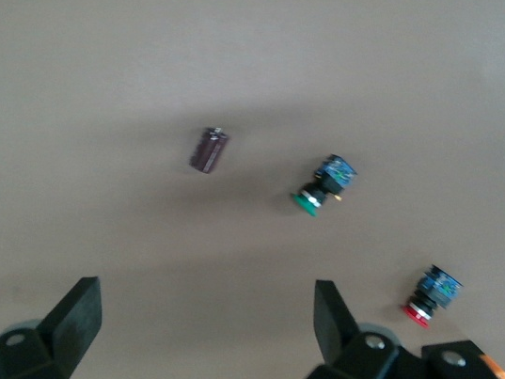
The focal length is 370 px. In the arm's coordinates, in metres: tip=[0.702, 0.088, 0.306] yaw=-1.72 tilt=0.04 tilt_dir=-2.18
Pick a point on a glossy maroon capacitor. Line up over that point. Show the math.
Glossy maroon capacitor: at (212, 143)
Going straight down, the gripper lands at: (216, 170)
Offset right in the image ~ -0.004 m
Offset up in the image ~ 0.037 m
Image right, in the arm's axes = (cos(yaw), sin(yaw)) = (cos(-1.72), sin(-1.72)) = (-0.149, -0.989)
Image up, in the arm's axes = (-sin(yaw), cos(yaw)) = (0.989, -0.149)
Move = offset right * image right + offset up * image up = -0.004 * (-0.149, -0.989) + 0.037 * (0.989, -0.149) = (0.037, -0.002) m
Goal = tip + move = (0.702, 0.088) + (0.037, -0.002) = (0.739, 0.086) m
Distance to move = sqrt(0.037**2 + (-0.002)**2) = 0.037 m
Lined up already (within 0.02 m)? 0.037 >= 0.02, so no
